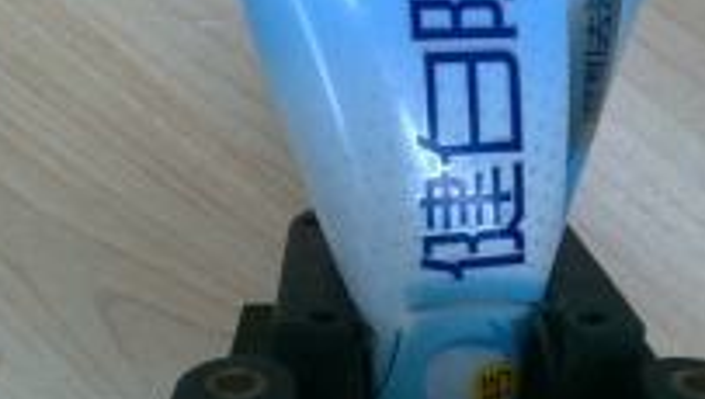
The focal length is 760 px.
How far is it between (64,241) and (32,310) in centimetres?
1.7

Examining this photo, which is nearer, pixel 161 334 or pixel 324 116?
pixel 324 116

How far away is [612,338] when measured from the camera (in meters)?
0.07

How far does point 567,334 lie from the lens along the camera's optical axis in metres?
0.07

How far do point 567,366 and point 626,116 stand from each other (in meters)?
0.10

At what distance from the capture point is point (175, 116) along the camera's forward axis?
0.525 ft

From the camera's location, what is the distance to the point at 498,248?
0.248 feet

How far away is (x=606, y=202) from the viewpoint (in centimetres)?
16.1

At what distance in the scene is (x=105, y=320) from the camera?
16.3 cm

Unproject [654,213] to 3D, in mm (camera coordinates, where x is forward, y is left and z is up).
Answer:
(161, -65, -3)

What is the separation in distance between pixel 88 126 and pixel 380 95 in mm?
107

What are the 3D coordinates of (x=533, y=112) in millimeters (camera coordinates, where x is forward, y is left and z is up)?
(72, -17, 8)

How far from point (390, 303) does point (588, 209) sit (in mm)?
97

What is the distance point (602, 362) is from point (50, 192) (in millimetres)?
125

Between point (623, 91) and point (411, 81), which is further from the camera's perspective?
point (623, 91)

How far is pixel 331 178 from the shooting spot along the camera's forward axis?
0.244 feet

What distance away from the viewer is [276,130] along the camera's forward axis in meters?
0.16

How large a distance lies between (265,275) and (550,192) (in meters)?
0.10

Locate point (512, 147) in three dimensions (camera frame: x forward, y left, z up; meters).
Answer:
(0.073, -0.015, 0.005)

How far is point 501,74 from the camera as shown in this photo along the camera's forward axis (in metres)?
0.07

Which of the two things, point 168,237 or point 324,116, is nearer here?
point 324,116
